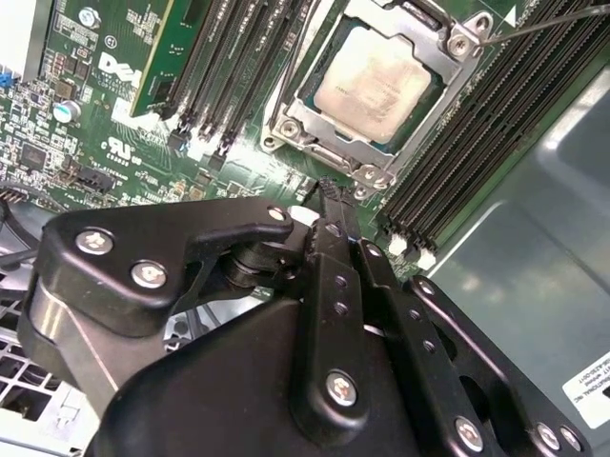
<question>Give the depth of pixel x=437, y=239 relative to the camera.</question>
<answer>~21.9 centimetres</answer>
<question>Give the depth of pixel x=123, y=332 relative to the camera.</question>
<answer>~6.6 centimetres</answer>
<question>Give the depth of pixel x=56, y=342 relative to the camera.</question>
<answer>~7.0 centimetres</answer>
